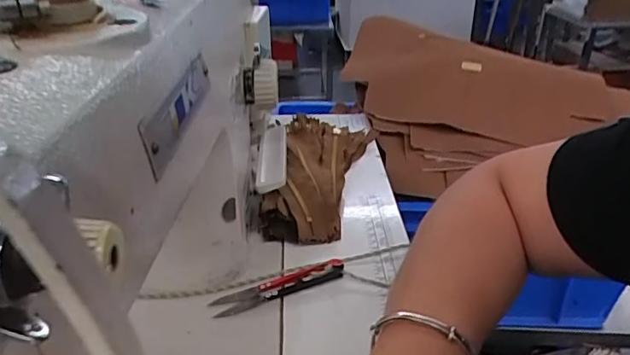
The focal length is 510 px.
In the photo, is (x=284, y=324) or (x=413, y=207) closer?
(x=284, y=324)

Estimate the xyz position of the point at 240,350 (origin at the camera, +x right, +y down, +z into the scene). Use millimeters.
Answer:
(-51, 119, 353)

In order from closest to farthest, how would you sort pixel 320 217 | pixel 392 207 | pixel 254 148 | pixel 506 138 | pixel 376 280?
1. pixel 376 280
2. pixel 320 217
3. pixel 254 148
4. pixel 392 207
5. pixel 506 138

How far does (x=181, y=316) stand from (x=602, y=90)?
63.2 cm

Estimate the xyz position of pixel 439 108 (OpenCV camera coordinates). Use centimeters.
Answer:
(16.3, -9.0, 67.4)

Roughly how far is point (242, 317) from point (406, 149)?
1.258 feet

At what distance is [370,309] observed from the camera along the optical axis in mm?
379

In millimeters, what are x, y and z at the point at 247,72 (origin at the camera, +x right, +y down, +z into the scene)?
(-55, -86, 423)

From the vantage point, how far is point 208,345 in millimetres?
354

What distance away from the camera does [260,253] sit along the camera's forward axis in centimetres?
44.1

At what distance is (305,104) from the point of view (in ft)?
2.865

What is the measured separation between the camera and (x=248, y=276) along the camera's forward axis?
0.408 m

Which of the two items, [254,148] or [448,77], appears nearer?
[254,148]

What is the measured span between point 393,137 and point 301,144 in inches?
6.79

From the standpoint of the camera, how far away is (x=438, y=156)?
67.9 centimetres

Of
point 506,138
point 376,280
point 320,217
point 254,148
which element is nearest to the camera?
point 376,280

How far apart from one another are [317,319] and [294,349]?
0.034 meters

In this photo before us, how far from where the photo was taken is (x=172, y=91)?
0.221 m

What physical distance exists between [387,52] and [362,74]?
6.3 centimetres

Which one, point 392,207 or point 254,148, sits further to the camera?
point 392,207

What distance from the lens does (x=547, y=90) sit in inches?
26.92

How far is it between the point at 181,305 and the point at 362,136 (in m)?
0.323

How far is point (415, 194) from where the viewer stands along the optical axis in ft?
2.226
